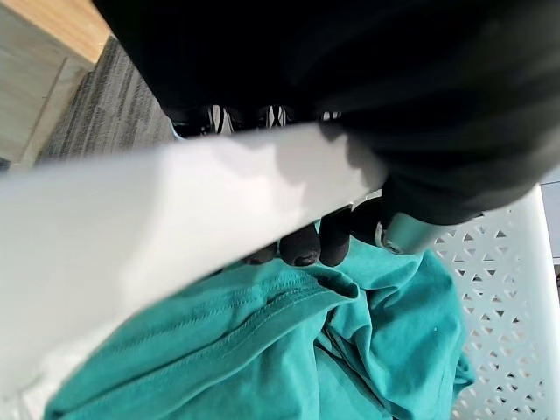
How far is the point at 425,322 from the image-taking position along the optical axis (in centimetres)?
18.1

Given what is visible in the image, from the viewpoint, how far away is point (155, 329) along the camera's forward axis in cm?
13.8

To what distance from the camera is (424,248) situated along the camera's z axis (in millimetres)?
97

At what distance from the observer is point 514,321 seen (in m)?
0.182

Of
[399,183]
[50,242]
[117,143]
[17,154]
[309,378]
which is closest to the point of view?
[50,242]

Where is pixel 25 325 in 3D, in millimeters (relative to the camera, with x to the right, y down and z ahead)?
(-42, 16, 44)

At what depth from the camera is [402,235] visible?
93 millimetres

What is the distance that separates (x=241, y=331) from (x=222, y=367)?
0.018 meters

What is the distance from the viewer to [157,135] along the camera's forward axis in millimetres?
679

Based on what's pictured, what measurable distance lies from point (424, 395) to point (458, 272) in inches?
3.45

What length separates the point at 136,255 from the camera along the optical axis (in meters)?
0.051

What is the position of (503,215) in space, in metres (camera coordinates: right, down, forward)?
(0.142, -0.007, 0.180)

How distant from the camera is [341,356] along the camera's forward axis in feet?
0.541

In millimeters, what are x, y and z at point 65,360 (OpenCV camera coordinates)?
(-104, 63, 129)

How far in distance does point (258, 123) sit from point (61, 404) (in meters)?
0.154

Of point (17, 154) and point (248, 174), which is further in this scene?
point (17, 154)

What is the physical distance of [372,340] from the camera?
17.1 centimetres

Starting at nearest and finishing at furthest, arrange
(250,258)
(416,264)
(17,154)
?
(250,258), (416,264), (17,154)

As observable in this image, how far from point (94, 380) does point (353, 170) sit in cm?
15.0

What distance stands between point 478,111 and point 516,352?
21.5 centimetres

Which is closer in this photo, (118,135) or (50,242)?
(50,242)

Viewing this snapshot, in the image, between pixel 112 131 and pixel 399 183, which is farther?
pixel 112 131
